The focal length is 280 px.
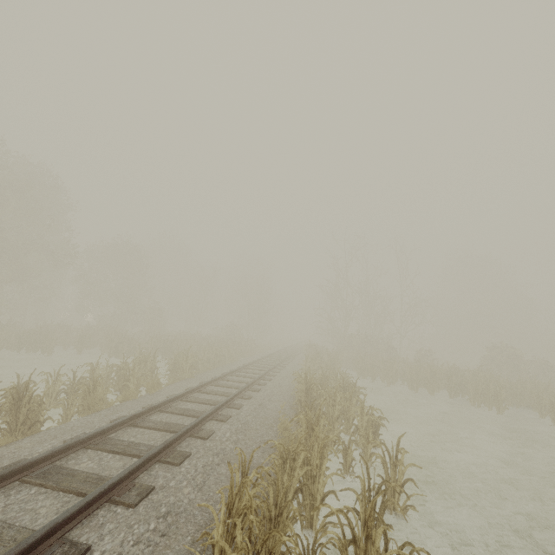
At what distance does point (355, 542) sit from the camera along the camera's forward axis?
320cm

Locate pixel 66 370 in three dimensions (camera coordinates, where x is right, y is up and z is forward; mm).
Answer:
(-12014, -5304, 15789)

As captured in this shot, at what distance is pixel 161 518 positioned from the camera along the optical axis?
12.6 ft

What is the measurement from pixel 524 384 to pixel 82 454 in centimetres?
2153

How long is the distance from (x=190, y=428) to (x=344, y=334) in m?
26.7

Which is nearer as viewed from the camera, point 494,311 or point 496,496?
point 496,496

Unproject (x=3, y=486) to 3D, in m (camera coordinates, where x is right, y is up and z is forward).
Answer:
(-3.94, -3.02, 4.00)

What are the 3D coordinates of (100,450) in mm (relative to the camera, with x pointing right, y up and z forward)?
(-3415, -3331, 5344)

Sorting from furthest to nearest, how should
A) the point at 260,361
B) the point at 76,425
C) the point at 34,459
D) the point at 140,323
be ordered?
the point at 140,323 → the point at 260,361 → the point at 76,425 → the point at 34,459

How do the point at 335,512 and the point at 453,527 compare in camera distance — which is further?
the point at 453,527

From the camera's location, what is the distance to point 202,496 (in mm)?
4527

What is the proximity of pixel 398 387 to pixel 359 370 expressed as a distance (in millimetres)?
2803

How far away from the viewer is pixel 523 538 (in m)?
5.56

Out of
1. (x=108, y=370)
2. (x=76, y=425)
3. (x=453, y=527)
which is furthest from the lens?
(x=108, y=370)

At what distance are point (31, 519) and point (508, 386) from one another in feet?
68.5

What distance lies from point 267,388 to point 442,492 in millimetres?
6792

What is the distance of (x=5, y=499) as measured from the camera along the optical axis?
12.5ft

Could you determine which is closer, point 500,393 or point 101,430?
point 101,430

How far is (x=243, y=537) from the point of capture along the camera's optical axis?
116 inches

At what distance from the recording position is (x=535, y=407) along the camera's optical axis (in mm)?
15156
